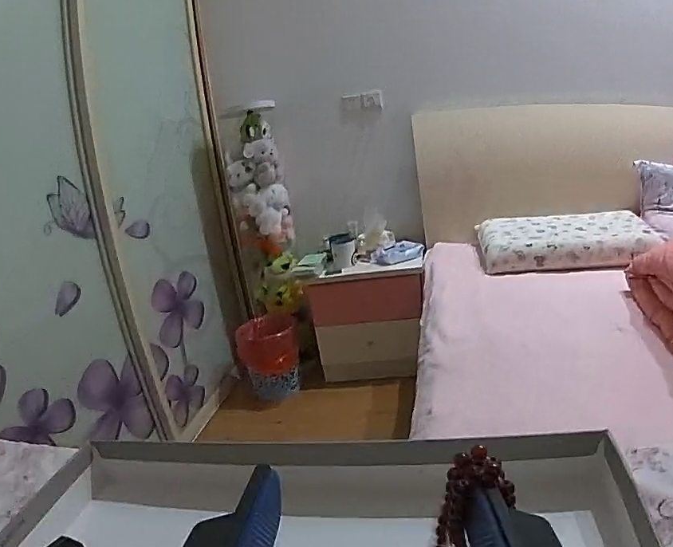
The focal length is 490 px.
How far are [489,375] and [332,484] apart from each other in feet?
2.616

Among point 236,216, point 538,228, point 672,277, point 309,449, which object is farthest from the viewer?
point 236,216

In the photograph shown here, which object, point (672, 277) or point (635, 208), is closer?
point (672, 277)

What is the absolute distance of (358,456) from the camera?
0.818 ft

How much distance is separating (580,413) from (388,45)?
5.511 feet

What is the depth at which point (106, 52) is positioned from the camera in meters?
1.424

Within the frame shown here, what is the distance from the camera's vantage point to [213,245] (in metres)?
2.098

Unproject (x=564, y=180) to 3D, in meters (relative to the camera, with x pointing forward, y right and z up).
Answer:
(1.824, 0.909, 0.403)

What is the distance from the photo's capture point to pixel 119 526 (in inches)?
9.77

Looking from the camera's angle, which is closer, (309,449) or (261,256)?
(309,449)

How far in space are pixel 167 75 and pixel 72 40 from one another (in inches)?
22.97

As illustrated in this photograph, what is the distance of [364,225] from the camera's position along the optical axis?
2114 mm

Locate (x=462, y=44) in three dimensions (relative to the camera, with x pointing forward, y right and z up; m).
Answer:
(1.849, 0.499, 0.972)

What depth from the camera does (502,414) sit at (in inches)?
32.58

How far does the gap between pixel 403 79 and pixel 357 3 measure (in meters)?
0.403

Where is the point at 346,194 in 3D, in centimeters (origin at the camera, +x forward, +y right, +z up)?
(211.3, 4.0, 34.0)

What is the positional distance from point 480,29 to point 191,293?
1.585 metres

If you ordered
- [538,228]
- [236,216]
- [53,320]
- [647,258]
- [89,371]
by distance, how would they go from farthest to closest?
[236,216] → [538,228] → [89,371] → [53,320] → [647,258]

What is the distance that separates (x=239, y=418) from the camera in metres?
1.826

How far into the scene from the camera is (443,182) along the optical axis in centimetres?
194.7

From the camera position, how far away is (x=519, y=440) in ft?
0.753

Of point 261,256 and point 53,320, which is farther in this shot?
point 261,256

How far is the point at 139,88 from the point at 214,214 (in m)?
0.685
